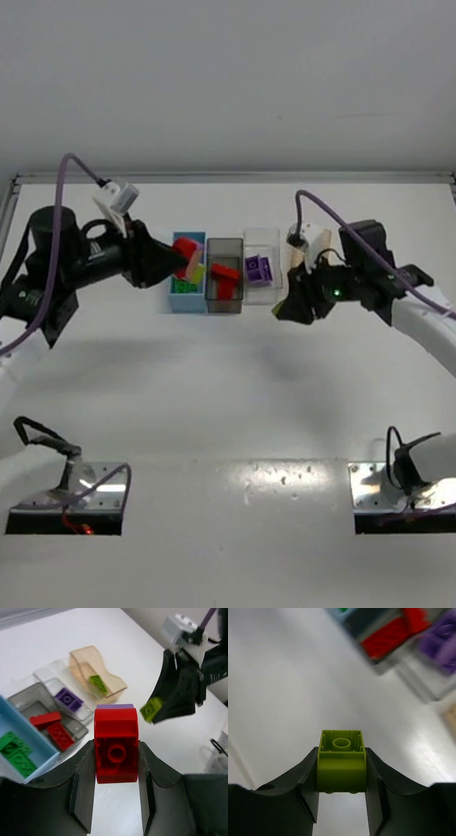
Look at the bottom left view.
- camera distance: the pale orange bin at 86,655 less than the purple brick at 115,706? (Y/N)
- N
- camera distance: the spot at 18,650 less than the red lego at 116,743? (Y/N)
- N
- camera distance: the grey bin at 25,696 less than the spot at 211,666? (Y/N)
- N
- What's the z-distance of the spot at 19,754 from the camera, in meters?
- It's roughly 0.382 m from the lens.
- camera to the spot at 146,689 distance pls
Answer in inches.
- It's about 24.3 in away.
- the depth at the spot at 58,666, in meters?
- I'd say 0.541 m.
